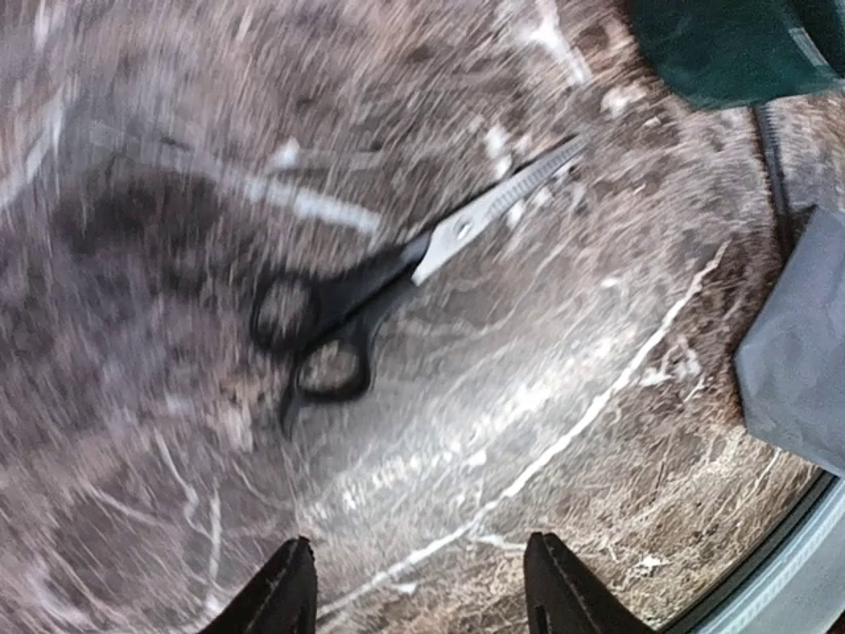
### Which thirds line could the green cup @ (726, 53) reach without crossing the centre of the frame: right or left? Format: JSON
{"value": "right"}

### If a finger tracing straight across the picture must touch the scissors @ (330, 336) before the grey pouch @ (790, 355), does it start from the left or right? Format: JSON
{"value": "left"}

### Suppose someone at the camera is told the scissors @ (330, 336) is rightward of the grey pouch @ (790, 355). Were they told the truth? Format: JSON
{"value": "no"}

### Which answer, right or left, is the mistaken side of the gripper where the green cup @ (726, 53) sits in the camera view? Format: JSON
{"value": "left"}

